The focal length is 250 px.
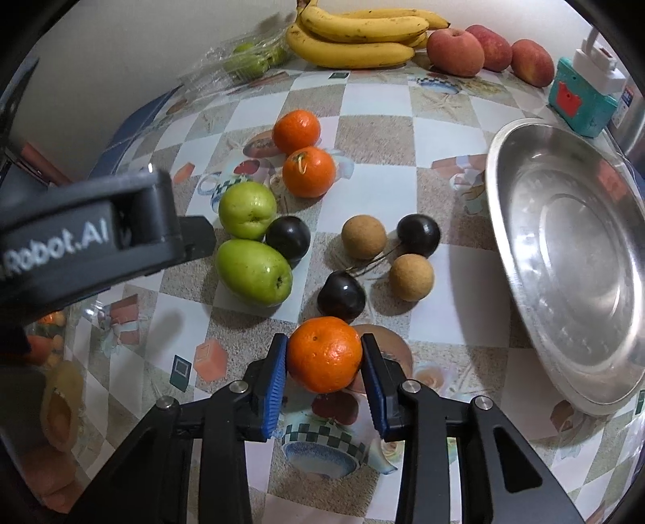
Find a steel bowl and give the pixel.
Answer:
(564, 257)

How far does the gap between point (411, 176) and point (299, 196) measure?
3.34 inches

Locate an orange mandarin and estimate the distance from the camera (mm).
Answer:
(324, 353), 102 mm

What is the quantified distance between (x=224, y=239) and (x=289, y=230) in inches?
2.76

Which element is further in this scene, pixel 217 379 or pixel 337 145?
pixel 337 145

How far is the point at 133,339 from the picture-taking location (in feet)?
0.582

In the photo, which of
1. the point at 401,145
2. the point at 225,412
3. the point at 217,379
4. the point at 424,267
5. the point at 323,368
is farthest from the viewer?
the point at 401,145

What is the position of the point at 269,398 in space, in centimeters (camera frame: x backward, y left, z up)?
(-7.3, 1.7, -4.0)

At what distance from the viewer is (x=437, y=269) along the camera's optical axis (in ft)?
0.459

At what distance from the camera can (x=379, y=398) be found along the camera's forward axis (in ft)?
0.238

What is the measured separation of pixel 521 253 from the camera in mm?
125

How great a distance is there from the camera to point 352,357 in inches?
4.07

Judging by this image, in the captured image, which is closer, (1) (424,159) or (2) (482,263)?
(2) (482,263)

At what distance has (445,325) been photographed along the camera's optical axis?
0.129 meters

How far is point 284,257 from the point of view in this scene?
149 mm

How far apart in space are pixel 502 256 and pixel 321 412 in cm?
13.1

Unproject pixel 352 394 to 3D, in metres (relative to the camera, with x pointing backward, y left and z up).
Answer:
(-0.128, -0.018, -0.066)

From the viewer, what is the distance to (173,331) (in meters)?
0.169

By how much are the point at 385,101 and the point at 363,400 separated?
9.83 inches
